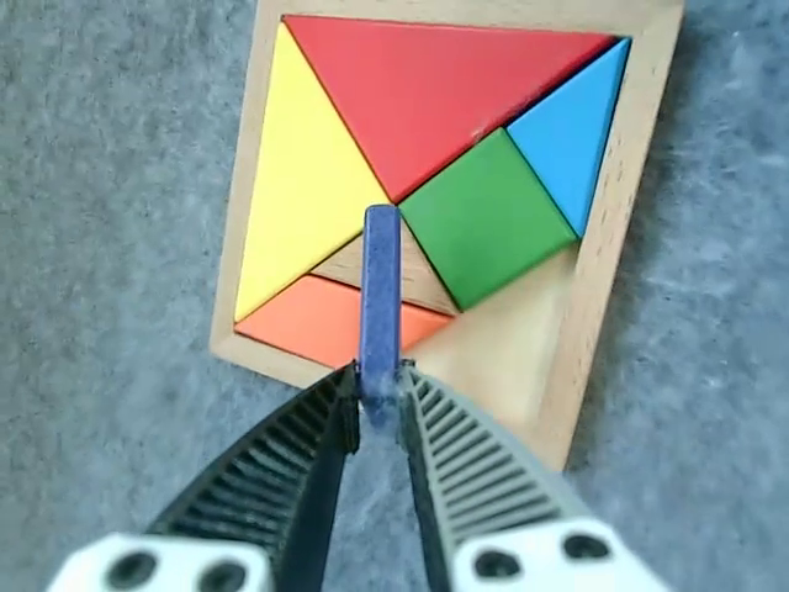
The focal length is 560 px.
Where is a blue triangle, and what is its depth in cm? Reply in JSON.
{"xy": [560, 135], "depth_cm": 13.9}
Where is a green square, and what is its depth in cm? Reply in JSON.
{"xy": [483, 218], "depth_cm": 14.7}
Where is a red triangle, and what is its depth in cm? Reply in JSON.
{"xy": [417, 91], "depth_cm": 15.3}
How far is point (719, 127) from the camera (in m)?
0.132
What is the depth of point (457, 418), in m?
0.107
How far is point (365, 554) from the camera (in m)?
0.179
